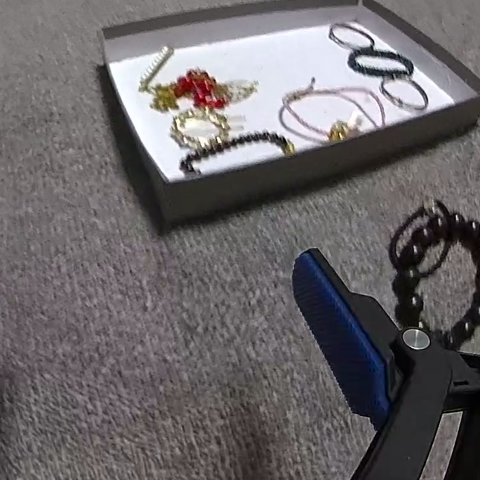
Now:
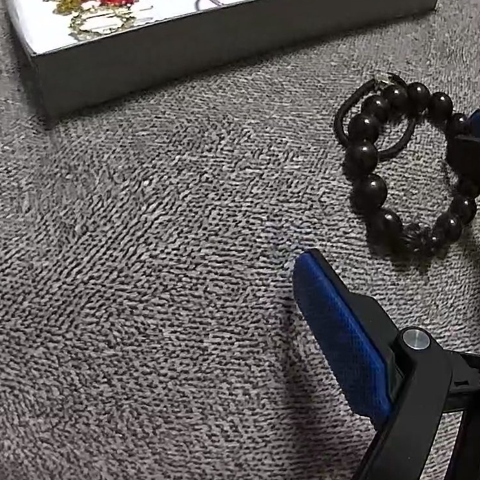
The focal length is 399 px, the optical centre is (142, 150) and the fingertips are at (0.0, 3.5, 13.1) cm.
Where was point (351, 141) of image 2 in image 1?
[401, 263]
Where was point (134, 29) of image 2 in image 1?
[236, 152]
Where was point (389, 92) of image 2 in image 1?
[433, 222]
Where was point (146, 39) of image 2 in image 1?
[257, 172]
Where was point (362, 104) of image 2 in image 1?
[411, 229]
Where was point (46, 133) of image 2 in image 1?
[161, 238]
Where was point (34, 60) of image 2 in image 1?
[165, 184]
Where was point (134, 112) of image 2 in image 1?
[236, 227]
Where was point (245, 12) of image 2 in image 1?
[333, 149]
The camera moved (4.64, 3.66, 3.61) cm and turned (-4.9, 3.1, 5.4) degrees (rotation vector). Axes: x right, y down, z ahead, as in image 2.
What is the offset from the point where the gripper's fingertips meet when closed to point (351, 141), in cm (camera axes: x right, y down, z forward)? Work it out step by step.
In image 1: (401, 263)
Lens distortion: too large to triangulate
Depth ~ 15.0 cm
Right of the camera ~ 8.7 cm
Down from the camera ~ -0.4 cm
From the fingertips = (right, down, depth) - fingertips = (8.7, -0.4, 15.0) - (0.0, 3.5, 13.1) = (8.7, -3.9, 1.9) cm
Would closing now pinch that exact spot? no
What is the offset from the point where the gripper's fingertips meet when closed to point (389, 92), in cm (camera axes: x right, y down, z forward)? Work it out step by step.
In image 1: (433, 222)
Lens distortion: too large to triangulate
Depth ~ 15.8 cm
Right of the camera ~ 11.4 cm
Down from the camera ~ -2.7 cm
From the fingertips = (right, down, depth) - fingertips = (11.4, -2.7, 15.8) - (0.0, 3.5, 13.1) = (11.4, -6.2, 2.7) cm
Would closing now pinch that exact spot? no
